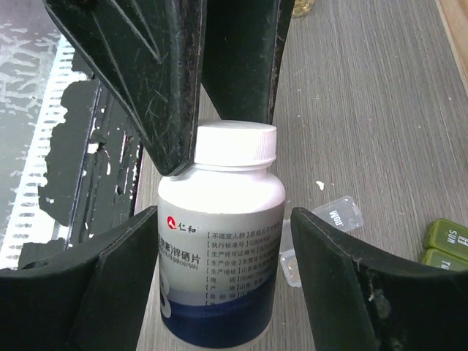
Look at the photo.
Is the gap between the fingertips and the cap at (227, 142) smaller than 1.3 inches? Nope.
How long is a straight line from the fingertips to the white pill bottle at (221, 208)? 58 millimeters.
